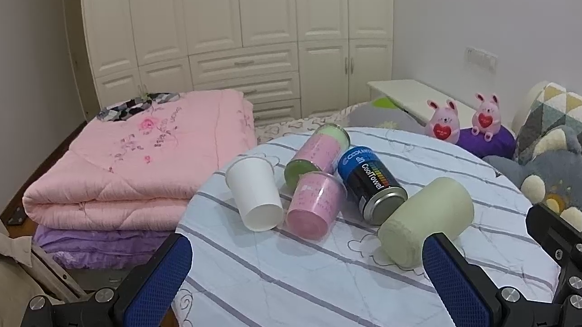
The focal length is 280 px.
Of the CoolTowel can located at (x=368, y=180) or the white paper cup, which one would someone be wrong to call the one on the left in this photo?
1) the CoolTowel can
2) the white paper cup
1) the CoolTowel can
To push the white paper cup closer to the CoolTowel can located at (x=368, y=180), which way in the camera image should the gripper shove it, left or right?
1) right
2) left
1) right
